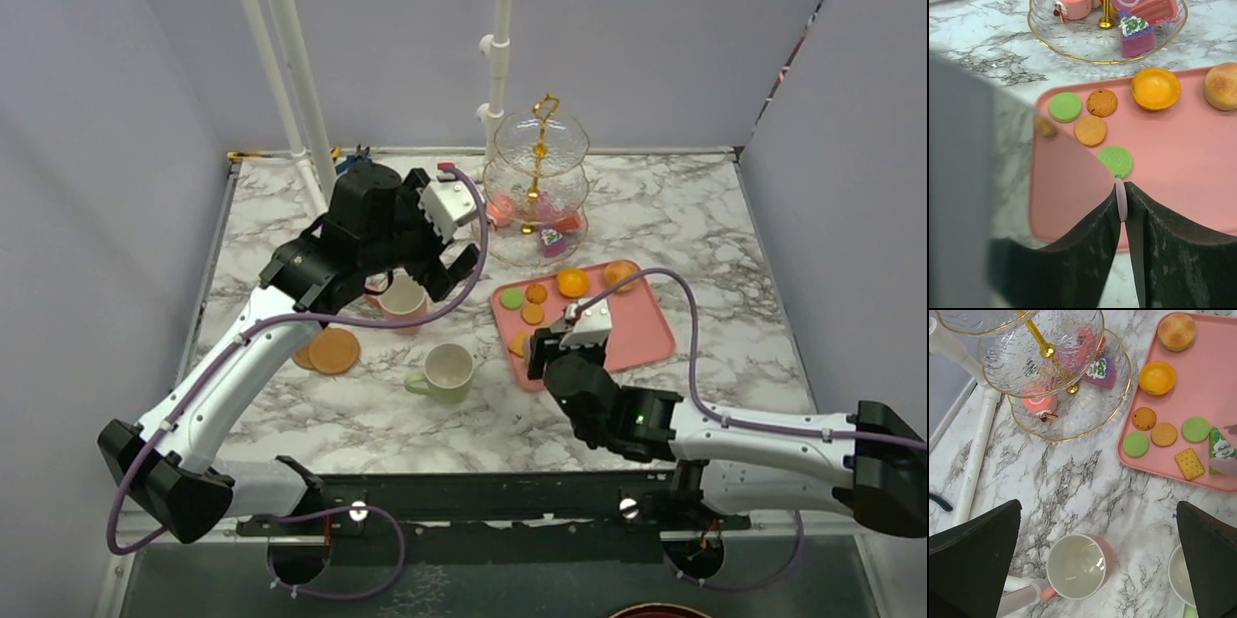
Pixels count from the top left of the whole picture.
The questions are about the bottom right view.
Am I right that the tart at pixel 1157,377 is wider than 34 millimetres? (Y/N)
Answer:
Y
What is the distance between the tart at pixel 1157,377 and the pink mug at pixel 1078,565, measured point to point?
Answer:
around 340 millimetres
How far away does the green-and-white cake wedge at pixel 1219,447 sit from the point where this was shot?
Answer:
around 395 millimetres
